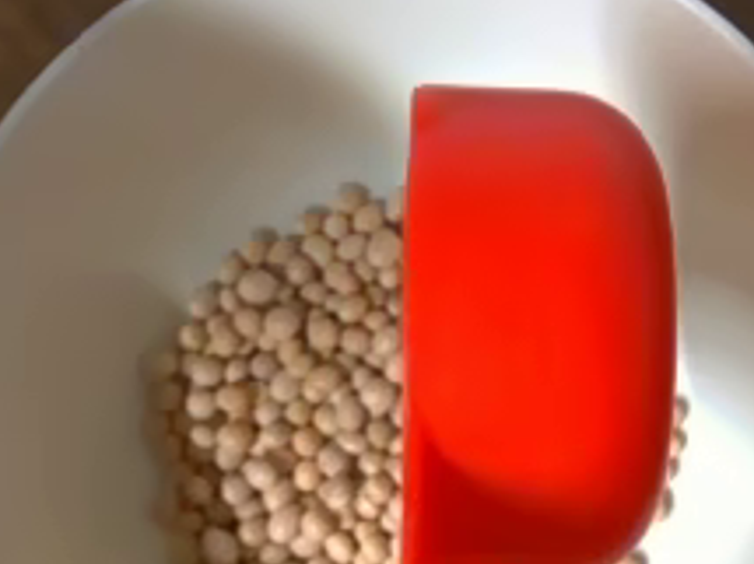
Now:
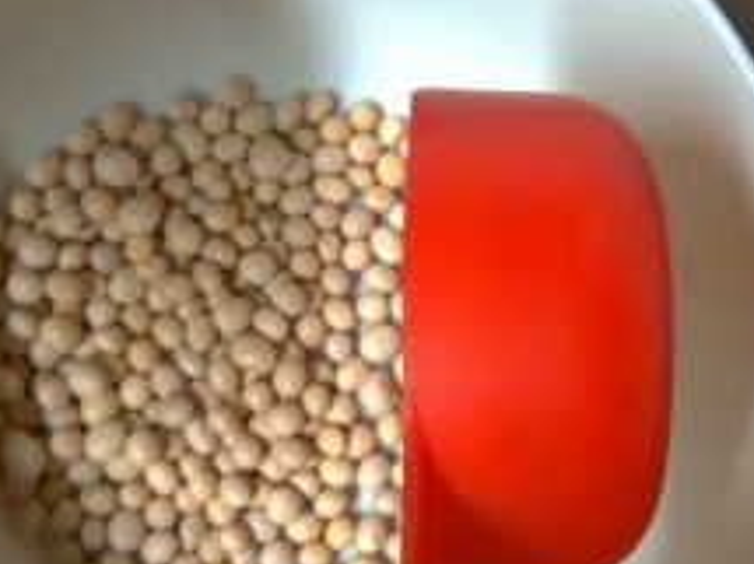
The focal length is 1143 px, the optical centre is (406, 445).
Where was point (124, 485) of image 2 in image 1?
[309, 560]
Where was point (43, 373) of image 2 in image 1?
[228, 474]
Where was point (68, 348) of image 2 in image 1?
[244, 449]
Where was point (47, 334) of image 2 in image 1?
[224, 441]
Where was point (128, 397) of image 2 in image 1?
[301, 482]
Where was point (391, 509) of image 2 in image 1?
hidden
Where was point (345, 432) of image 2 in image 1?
hidden
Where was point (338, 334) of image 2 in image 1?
hidden
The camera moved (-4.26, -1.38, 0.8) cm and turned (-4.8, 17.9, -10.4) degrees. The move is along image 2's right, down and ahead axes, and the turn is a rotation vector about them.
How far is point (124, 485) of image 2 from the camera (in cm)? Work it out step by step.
Match in image 1: (309, 560)
Lens distortion: small
With the camera's turn undone = (309, 560) rotated by (4.8, -17.9, 10.4) degrees = (-83, 414)
Shift in x = -83 - 124 = -207 px
Pixels from centre = -83 - 406 = -489 px
Depth = (focal length * move right - pixels from centre * move ahead) / shift = (1143 * (-4.26) - (-489) * 0.8) / (-207) = (-4869.18 - (-391.2)) / (-207) = -4477.98 / (-207) = 21.6 cm
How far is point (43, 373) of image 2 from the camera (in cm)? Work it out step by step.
Match in image 1: (228, 474)
Lens distortion: small
With the camera's turn undone = (228, 474) rotated by (4.8, -17.9, 10.4) degrees = (-163, 305)
Shift in x = -163 - 43 = -206 px
Pixels from centre = -163 - 406 = -569 px
Depth = (focal length * move right - pixels from centre * move ahead) / shift = (1143 * (-4.26) - (-569) * 0.8) / (-206) = (-4869.18 - (-455.2)) / (-206) = -4413.98 / (-206) = 21.4 cm
